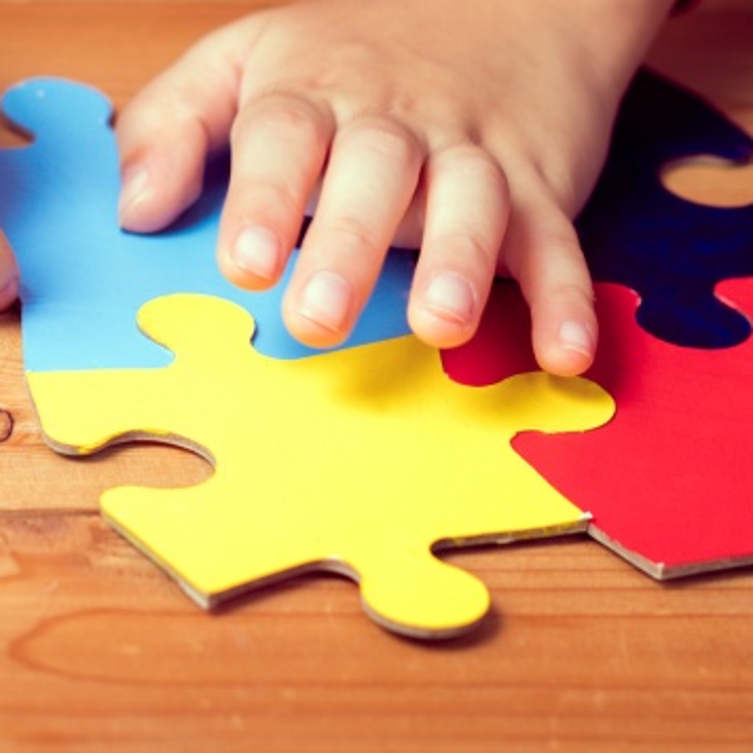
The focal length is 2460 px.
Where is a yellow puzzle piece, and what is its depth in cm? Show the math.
Pixel: (320, 460)
Edge pixels: (41, 413), (586, 519)
Span in the image = √((586 − 41)² + (519 − 413)²) = 555 px
Real span ≈ 7.9 cm
Distance = focal length × real span / span in the image = 2460 × 7.9 / 555 = 35.0 cm
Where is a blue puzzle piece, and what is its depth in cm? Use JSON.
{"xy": [102, 252], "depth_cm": 39.2}
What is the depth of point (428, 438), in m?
0.35
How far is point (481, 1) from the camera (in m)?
0.42
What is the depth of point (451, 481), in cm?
34.7
